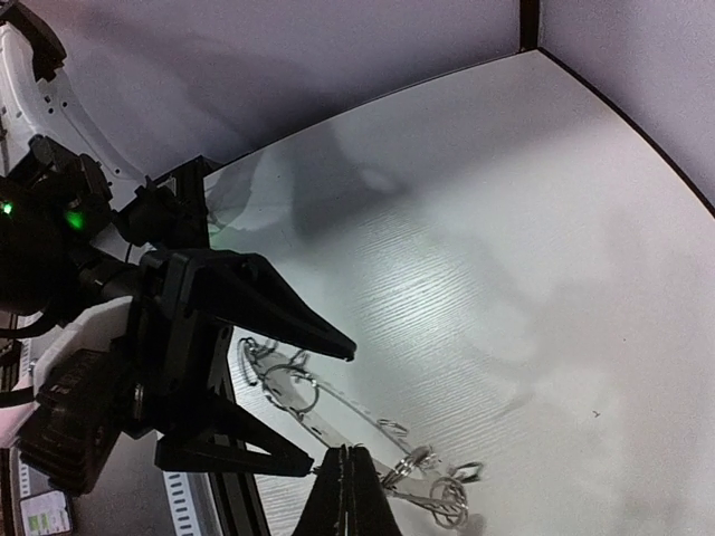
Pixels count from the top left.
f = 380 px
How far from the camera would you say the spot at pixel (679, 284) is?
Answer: 34.9 cm
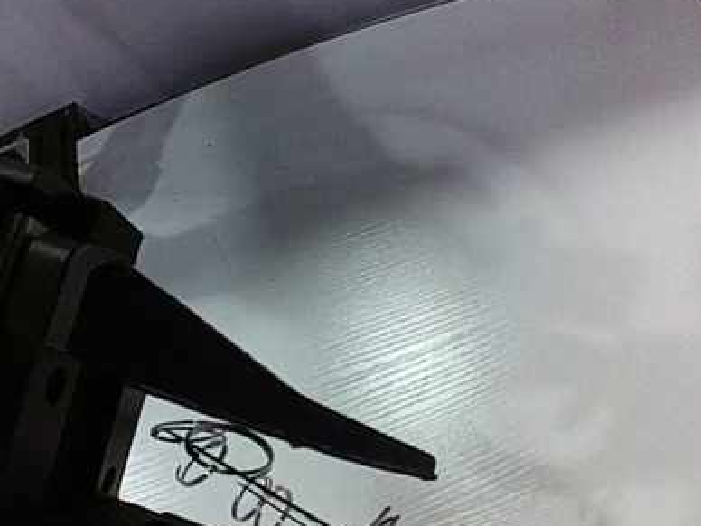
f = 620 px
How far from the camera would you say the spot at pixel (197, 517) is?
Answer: 37.2 cm
